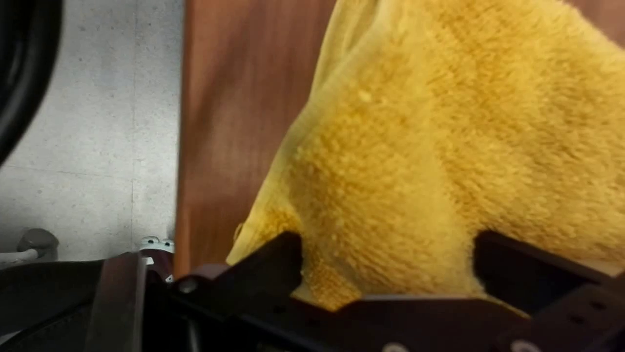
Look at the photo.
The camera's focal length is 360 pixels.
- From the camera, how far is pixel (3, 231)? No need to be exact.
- 91 centimetres
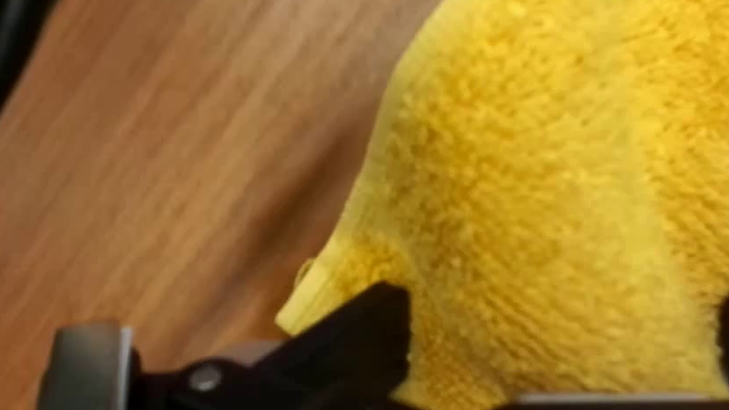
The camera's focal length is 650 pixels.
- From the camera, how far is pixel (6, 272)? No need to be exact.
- 17 centimetres
